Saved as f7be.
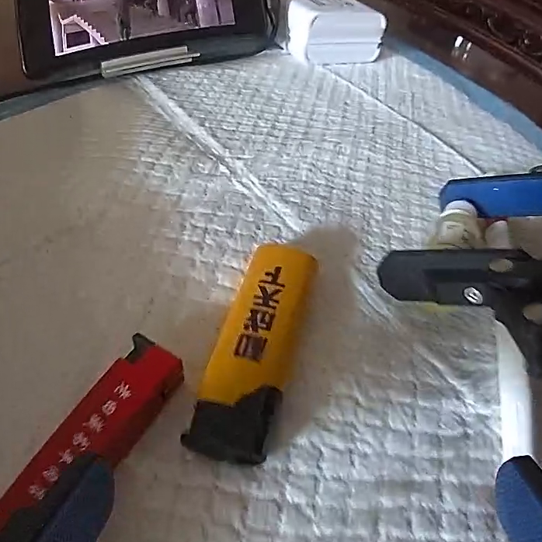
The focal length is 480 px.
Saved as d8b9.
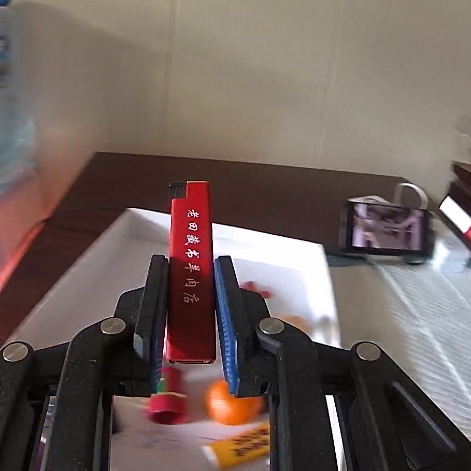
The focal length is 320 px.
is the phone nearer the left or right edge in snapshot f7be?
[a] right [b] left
b
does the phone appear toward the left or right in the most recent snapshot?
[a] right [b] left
a
